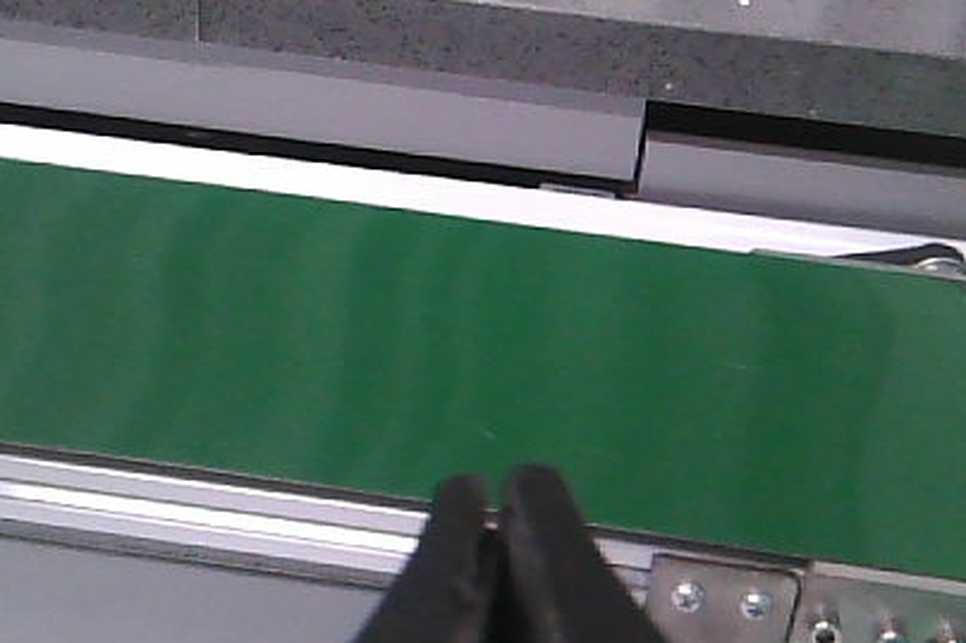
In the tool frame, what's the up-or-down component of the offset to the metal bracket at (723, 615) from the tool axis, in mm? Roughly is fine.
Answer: down: 108 millimeters
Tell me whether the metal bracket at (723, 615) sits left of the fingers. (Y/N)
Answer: N
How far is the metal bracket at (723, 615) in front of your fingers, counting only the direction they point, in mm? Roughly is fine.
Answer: about 131 millimeters
